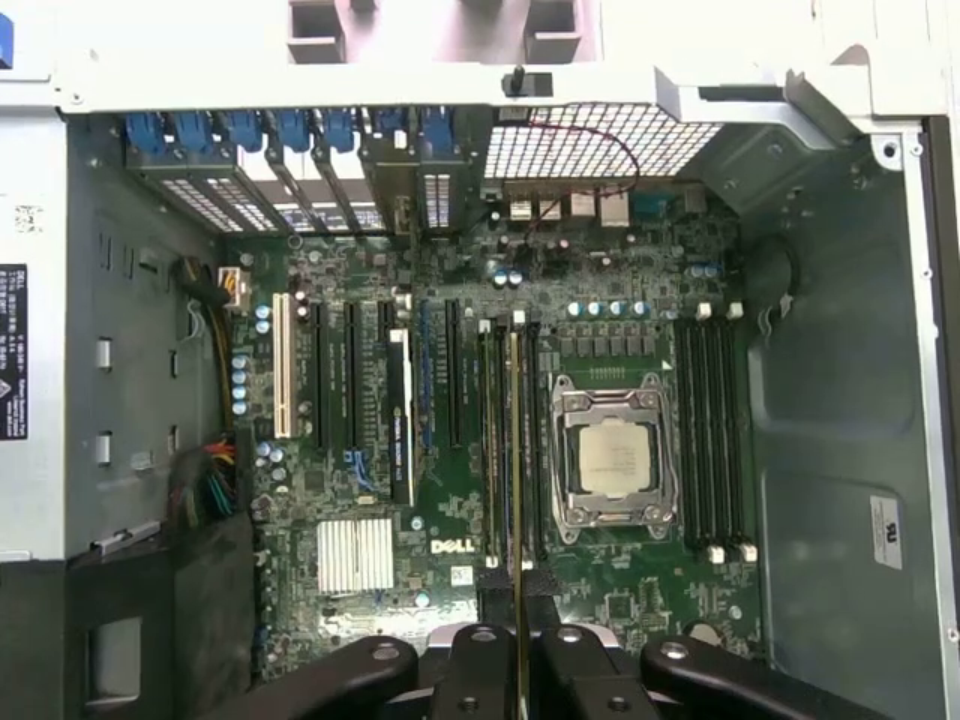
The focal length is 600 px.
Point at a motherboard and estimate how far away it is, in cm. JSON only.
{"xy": [482, 405], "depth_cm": 36.6}
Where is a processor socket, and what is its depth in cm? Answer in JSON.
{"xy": [611, 458], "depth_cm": 36.1}
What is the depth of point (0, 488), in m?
0.21
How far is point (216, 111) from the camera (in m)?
0.24
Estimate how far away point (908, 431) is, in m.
0.25
